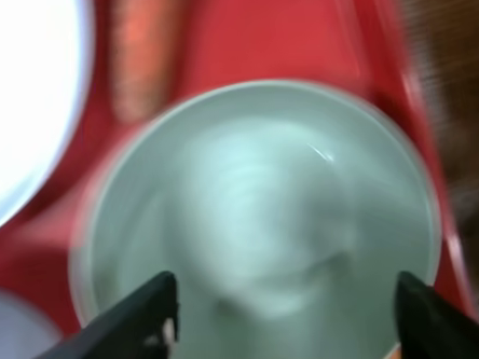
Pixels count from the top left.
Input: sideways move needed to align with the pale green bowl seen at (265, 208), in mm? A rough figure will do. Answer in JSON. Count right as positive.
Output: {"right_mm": -9}
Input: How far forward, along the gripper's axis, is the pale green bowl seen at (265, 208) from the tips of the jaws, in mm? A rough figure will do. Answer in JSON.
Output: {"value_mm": 61}
